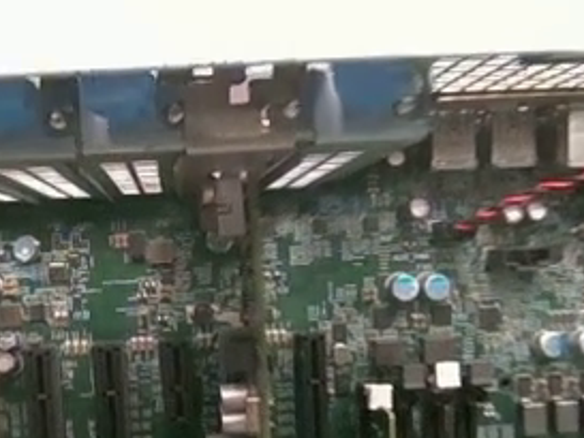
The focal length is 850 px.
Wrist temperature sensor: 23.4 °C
What's the as-the-crow-flies distance from the motherboard at (570, 276) to the spot at (448, 266)? About 1.6 in
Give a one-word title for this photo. Electronics
Estimate how far from the lens the spot at (20, 377) is. About 9.8 in
Camera-to-motherboard at (570, 276) range? About 10.8 in
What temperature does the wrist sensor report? 23.4 °C
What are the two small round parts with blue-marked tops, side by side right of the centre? Capacitors
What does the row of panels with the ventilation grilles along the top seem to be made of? It seems to be made of metal.
